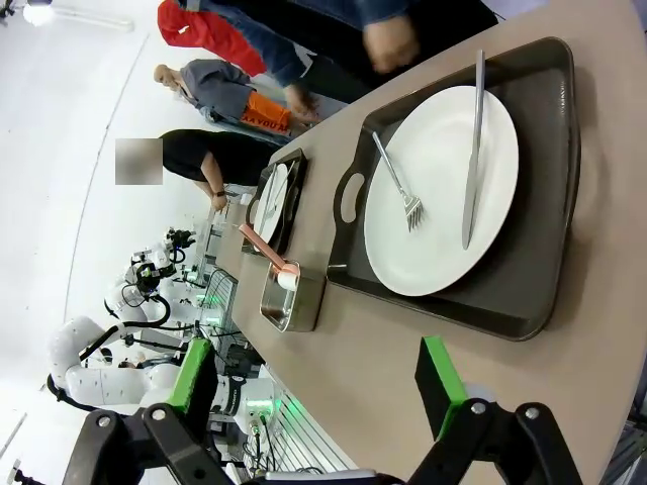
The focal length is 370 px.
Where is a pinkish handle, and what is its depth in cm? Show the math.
Position in the image: (253, 236)
Edges: (241, 225), (283, 267)
Span in the image = sqrt((283 - 241)**2 + (267 - 225)**2) = 59 px
Actual span ~ 10.8 cm
Distance = focal length * actual span / span in the image = 370 * 10.8 / 59 = 67.7 cm
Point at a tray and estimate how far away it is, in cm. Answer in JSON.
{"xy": [503, 298], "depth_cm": 30.8}
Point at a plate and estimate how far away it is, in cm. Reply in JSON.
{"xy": [417, 263], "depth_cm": 41.8}
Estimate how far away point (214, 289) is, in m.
2.614
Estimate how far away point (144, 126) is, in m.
4.194
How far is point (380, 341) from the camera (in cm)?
46.6
